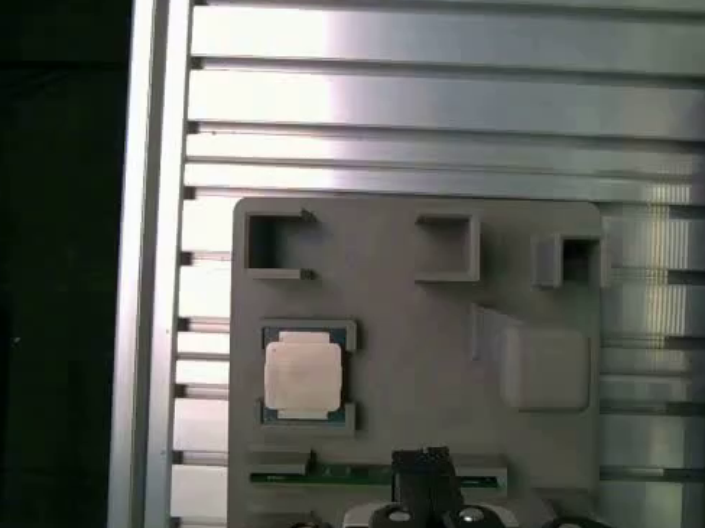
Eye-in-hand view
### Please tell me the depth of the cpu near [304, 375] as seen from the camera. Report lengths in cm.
33 centimeters

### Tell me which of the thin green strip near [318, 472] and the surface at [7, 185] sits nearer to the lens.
the thin green strip near [318, 472]

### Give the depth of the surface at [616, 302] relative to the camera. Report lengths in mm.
335 millimeters

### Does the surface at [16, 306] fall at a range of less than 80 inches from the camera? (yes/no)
yes

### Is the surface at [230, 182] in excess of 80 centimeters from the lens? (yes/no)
no

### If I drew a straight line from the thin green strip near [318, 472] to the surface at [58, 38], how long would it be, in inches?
48 inches

